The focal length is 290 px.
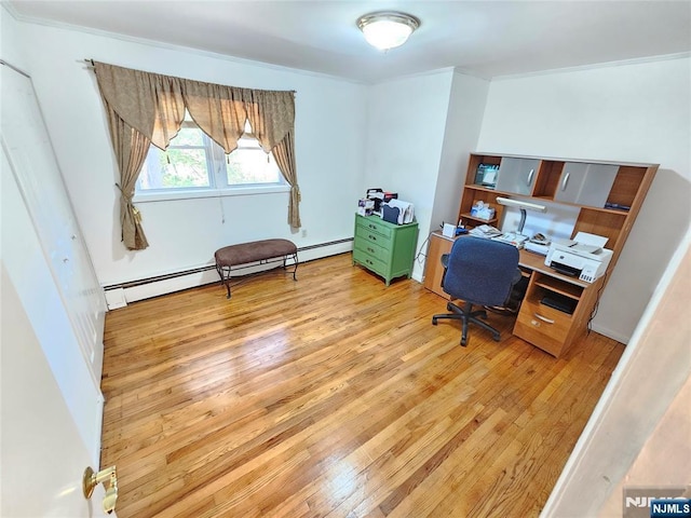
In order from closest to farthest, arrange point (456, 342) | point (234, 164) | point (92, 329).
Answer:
point (92, 329)
point (456, 342)
point (234, 164)

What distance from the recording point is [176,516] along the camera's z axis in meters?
1.33

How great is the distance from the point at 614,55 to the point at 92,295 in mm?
4527

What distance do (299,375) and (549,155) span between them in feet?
10.0

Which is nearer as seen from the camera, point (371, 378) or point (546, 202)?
point (371, 378)

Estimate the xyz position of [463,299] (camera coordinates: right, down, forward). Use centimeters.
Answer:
(102, 35, 247)

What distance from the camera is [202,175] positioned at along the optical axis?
306 cm

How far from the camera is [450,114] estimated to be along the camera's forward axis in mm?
2965

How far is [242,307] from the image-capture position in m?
2.96

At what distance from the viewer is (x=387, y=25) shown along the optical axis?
1.74 metres

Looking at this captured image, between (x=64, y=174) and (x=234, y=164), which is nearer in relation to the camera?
(x=64, y=174)

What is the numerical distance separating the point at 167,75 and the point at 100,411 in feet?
8.92

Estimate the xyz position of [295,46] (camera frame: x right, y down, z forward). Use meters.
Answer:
(-0.43, -1.81, 2.43)

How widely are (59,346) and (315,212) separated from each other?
306cm

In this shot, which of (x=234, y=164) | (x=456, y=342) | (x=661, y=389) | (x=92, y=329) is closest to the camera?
(x=661, y=389)

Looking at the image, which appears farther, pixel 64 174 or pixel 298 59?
pixel 298 59

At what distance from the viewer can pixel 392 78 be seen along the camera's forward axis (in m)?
3.41

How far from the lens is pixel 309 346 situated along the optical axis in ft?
7.96

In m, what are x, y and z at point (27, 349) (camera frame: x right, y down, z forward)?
(-0.56, 0.16, 0.50)

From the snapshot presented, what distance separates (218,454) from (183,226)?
2.28 m

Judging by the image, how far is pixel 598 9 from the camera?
59.9 inches

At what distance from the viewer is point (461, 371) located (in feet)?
7.30

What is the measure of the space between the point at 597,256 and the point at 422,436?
6.04 feet
